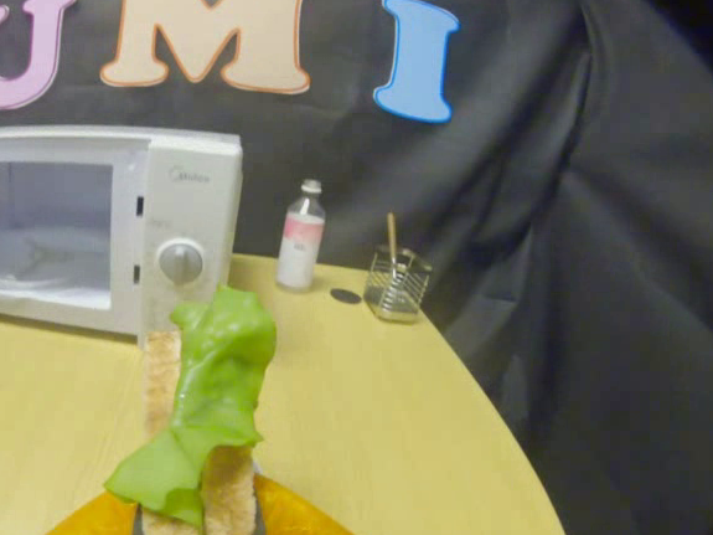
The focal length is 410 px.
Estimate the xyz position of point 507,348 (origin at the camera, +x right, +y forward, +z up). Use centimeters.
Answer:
(40.1, 95.2, -20.7)

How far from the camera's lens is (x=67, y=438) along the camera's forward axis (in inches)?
9.07

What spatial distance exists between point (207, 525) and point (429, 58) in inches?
31.57

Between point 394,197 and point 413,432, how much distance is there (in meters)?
0.500

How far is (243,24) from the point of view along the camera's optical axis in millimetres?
547

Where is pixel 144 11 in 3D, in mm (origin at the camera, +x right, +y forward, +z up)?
(-289, 486, 520)

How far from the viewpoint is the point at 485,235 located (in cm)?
86.3

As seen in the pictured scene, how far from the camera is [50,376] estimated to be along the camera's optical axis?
11.19 inches

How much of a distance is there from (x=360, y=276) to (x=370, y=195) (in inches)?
7.03

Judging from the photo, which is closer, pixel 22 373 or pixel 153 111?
pixel 22 373

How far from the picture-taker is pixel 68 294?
0.359m

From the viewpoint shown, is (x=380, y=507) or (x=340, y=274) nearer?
(x=380, y=507)

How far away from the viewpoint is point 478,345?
965mm

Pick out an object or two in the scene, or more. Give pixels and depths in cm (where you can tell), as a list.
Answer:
- green lettuce leaf (212, 376): 10.8 cm
- small bottle (301, 233): 61.4 cm
- glass holder (394, 283)
- sandwich (212, 494): 8.9 cm

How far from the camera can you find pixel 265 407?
0.368 meters

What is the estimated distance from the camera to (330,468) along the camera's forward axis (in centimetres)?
31.5

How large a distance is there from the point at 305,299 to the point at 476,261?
1.478 ft

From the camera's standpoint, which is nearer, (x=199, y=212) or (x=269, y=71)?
(x=199, y=212)
